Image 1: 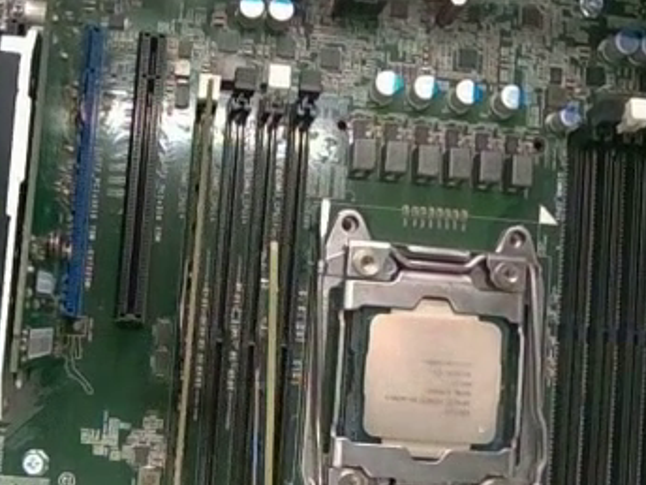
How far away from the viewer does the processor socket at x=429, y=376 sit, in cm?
23.8 centimeters
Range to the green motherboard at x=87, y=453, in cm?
22.1 centimeters
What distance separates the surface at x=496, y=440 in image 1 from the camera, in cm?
24.3 centimeters
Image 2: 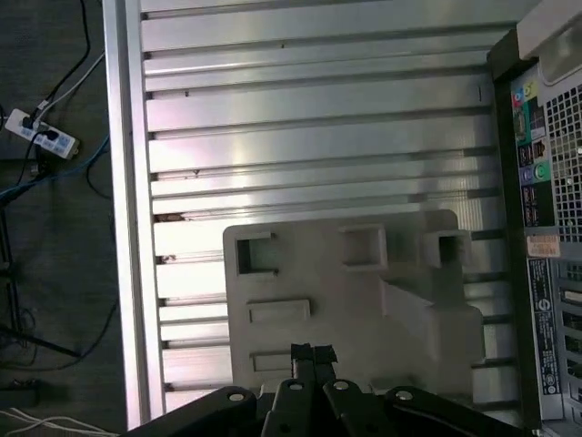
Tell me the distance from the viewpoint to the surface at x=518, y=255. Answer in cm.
31.6 centimeters
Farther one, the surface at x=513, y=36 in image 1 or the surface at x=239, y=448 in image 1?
The surface at x=513, y=36 in image 1
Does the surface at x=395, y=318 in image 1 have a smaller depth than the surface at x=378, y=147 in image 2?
Yep
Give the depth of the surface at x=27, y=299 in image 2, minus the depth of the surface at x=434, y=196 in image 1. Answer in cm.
92.0 centimeters
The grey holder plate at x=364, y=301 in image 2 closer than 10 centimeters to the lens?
Nope
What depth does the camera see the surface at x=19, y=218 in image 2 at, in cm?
117.8 centimeters
